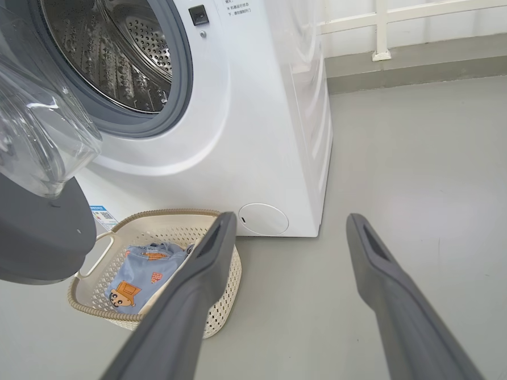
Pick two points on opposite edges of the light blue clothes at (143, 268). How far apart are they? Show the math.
Actual span ≈ 15.4 cm
Endpoints: (113, 305), (166, 242)
Span in pixels = sqrt((166 - 113)^2 + (305 - 242)^2) = 82 px
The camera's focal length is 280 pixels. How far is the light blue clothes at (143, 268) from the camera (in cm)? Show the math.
Distance from the camera = focal length * actual span / span in pixels = 280 * 15.4 / 82 = 52.6 cm
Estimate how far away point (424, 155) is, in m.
0.764
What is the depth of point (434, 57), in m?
1.061
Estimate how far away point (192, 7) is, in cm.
35.6
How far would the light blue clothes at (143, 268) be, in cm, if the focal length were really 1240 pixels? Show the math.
Distance from the camera = focal length * actual span / span in pixels = 1240 * 15.4 / 82 = 232.9 cm
